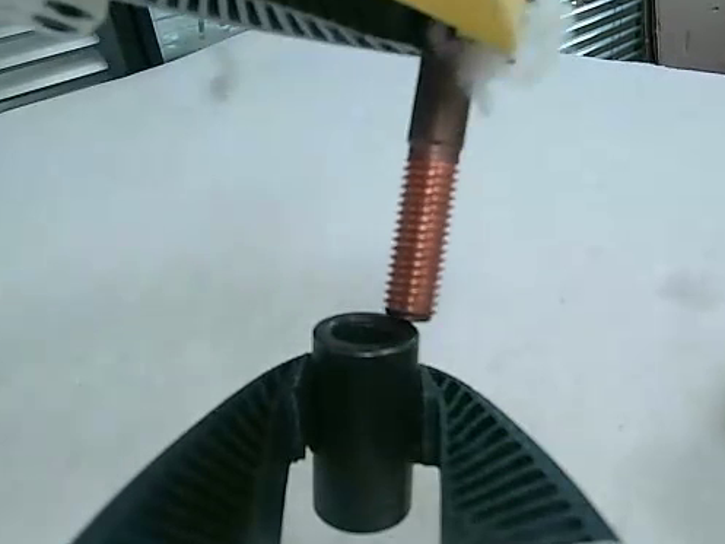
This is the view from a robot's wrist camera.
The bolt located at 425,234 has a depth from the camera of 0.116 meters.
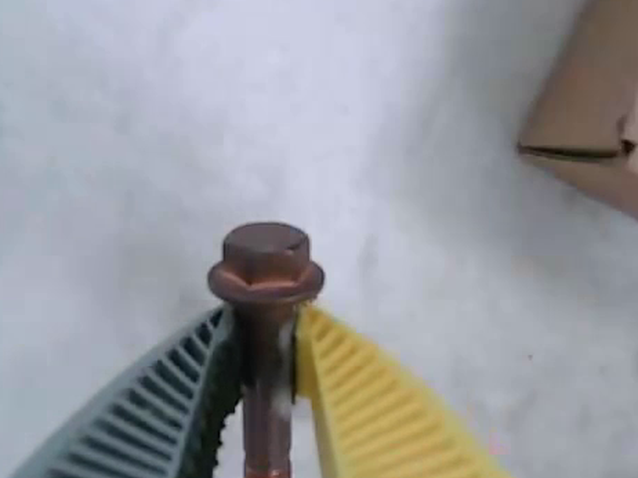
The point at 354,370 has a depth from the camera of 0.106 meters.
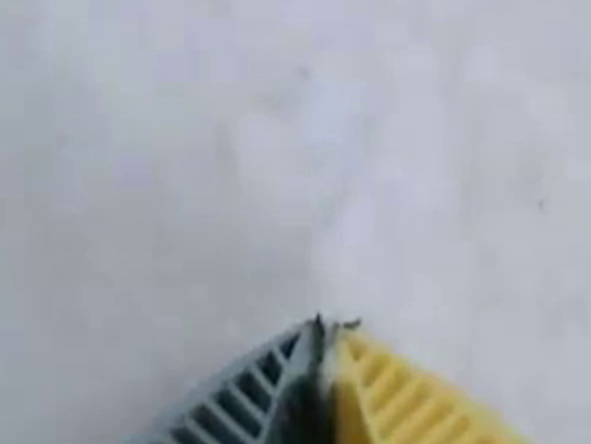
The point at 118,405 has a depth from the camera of 0.147 meters.
